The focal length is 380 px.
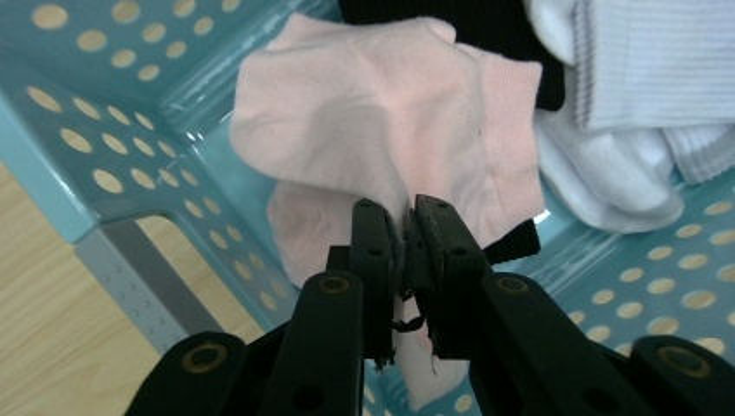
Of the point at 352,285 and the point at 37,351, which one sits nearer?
the point at 352,285

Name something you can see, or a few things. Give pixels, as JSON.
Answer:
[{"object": "pink sock", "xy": [373, 122]}]

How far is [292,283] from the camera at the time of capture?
17.4 centimetres

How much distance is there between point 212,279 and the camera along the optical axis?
0.184m

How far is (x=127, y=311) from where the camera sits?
10.0cm

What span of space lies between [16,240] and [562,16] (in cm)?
26.8

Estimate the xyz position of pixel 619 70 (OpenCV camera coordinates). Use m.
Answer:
(0.099, -0.054, 0.146)

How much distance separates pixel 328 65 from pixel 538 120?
0.097 metres

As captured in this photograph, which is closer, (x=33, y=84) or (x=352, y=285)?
(x=352, y=285)

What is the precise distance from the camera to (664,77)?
0.495 ft

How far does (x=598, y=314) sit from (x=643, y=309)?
0.66 inches

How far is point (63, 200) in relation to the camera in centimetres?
9.8

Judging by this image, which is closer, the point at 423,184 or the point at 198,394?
the point at 198,394

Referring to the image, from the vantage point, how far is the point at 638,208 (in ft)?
0.521

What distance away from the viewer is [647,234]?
17.0 cm

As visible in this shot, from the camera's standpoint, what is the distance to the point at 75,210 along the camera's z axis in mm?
98

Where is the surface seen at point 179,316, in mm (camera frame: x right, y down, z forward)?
(-51, 29, 102)

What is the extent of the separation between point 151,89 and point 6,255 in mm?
114
